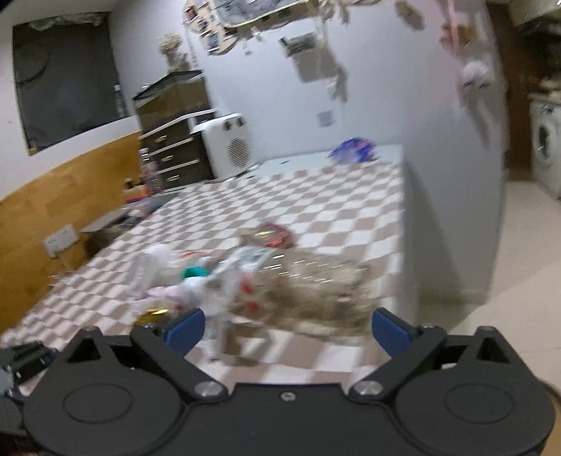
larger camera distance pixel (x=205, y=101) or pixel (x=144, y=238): pixel (x=205, y=101)
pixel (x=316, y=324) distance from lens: 25.7 centimeters
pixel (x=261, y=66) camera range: 96.3 centimeters
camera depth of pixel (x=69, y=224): 99.7 centimeters
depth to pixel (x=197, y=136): 86.7 centimeters
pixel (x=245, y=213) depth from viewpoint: 60.8 centimeters
